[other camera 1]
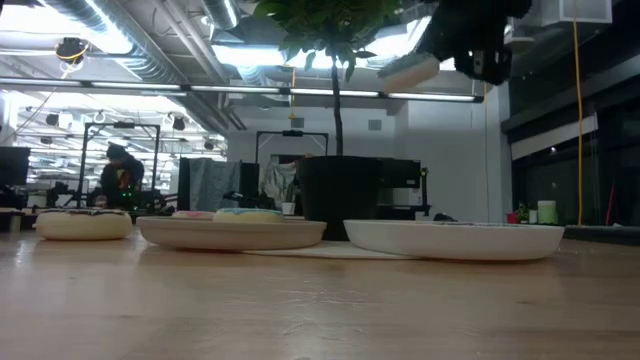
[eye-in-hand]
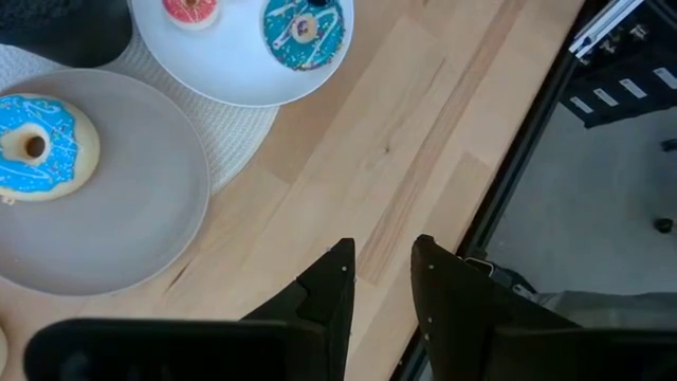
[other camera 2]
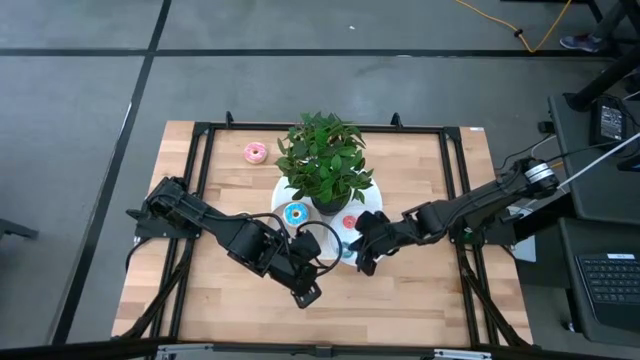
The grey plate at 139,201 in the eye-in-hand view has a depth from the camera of 30.1cm.
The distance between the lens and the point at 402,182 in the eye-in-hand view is 36.5cm.
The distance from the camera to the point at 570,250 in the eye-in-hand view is 143.6cm.
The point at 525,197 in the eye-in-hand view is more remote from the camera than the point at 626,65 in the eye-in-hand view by 87.7cm.
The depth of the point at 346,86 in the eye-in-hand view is 35.4cm.
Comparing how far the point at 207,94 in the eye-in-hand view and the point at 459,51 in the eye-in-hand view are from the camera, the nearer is the point at 207,94 in the eye-in-hand view.
